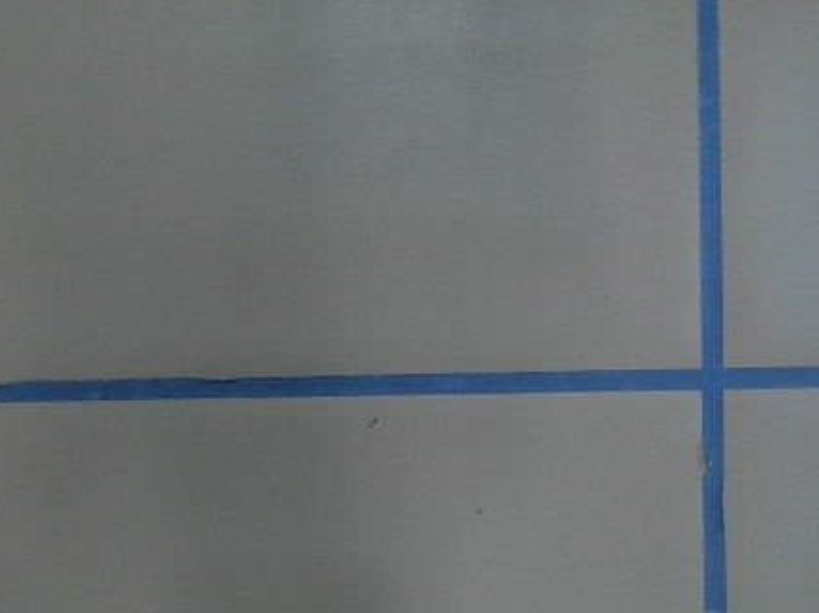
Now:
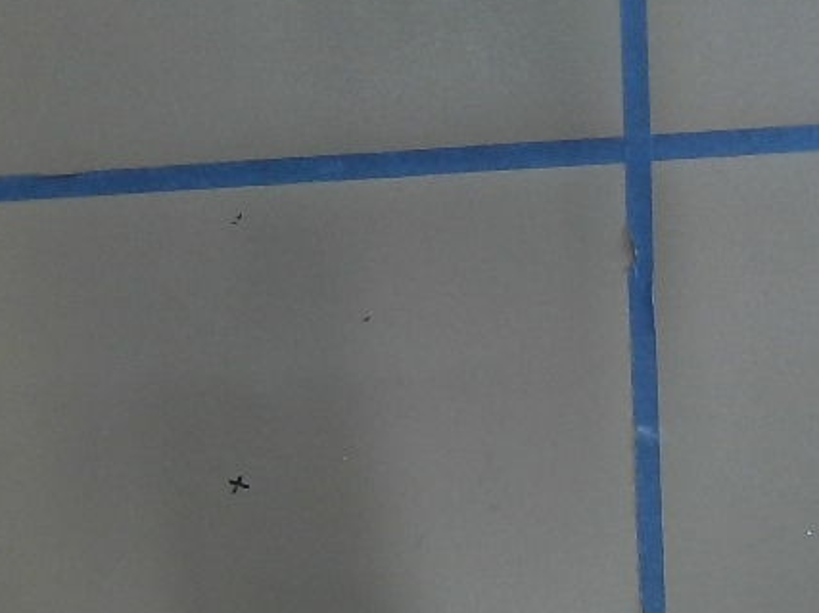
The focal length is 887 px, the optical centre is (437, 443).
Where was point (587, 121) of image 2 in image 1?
[671, 355]
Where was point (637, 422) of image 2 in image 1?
[708, 607]
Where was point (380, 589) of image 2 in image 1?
out of view
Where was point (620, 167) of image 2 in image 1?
[698, 393]
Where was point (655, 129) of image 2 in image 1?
[727, 363]
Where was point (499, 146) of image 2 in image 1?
[597, 372]
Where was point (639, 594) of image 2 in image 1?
out of view
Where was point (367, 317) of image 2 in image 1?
[479, 509]
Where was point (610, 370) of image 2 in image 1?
[686, 562]
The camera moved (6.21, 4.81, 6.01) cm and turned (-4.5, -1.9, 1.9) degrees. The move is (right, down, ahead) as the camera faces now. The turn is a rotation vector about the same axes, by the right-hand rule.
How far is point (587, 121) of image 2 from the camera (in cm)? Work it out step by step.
Same point in image 1: (671, 355)
Lens distortion: small
Corrected for the turn = (671, 355) rotated by (4.5, 1.9, -1.9) degrees = (701, 274)
Shift in y = 274 − 121 = 153 px
Pixels from centre = 274 − 443 = -169 px
Depth = (focal length × move down − pixels from centre × move ahead) ÷ shift = (887 × 4.81 − (-169) × 6.01) ÷ 153 = (4266.47 − (-1015.69)) ÷ 153 = 5282.16 ÷ 153 = 34.5 cm
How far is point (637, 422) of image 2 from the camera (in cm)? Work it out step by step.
Same point in image 1: (708, 607)
Lens distortion: small
Corrected for the turn = (708, 607) rotated by (4.5, 1.9, -1.9) degrees = (741, 528)
Shift in y = 528 − 422 = 106 px
Pixels from centre = 528 − 443 = 85 px
Depth = (focal length × move down − pixels from centre × move ahead) ÷ shift = (887 × 4.81 − 85 × 6.01) ÷ 106 = (4266.47 − 510.85) ÷ 106 = 3755.62 ÷ 106 = 35.4 cm
